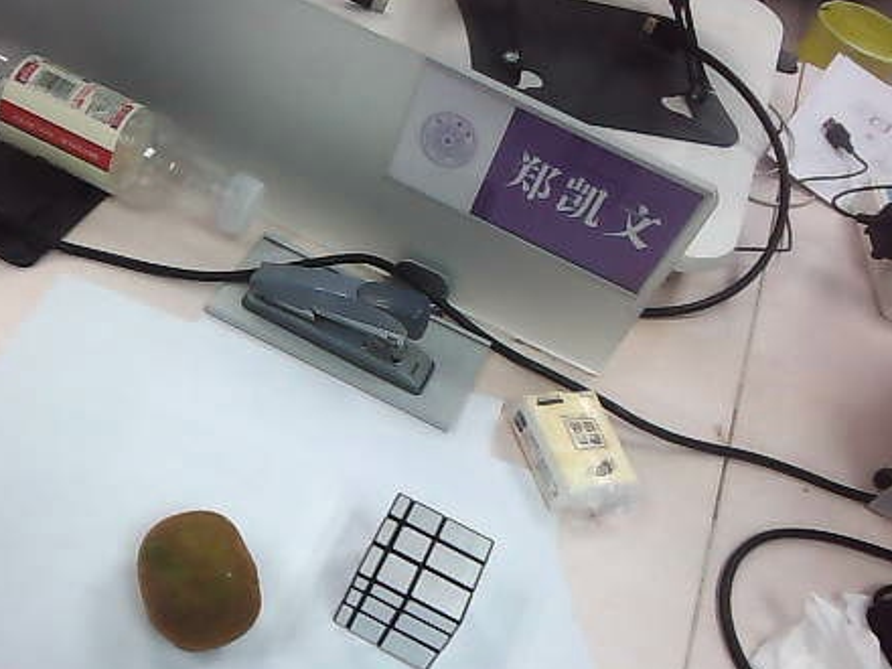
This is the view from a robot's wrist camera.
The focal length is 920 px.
Which would survive longer if the image were gradually cropped from the right: the plastic bottle at column 43, row 108 or the stapler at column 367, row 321?
The plastic bottle
To get the stapler sliding toward the plastic bottle at column 43, row 108, which side of it do I hit, right or left, camera view?
Right
